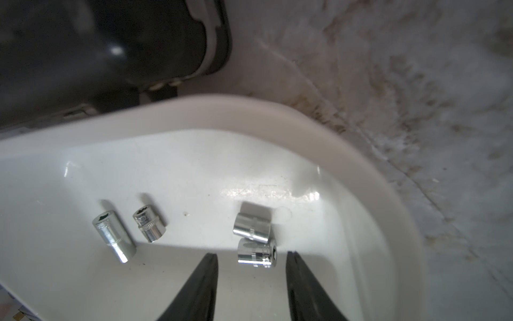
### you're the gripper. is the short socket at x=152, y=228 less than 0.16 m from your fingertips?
yes

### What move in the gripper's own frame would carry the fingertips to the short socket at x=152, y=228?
left by 0.083 m, down by 0.024 m, forward by 0.045 m

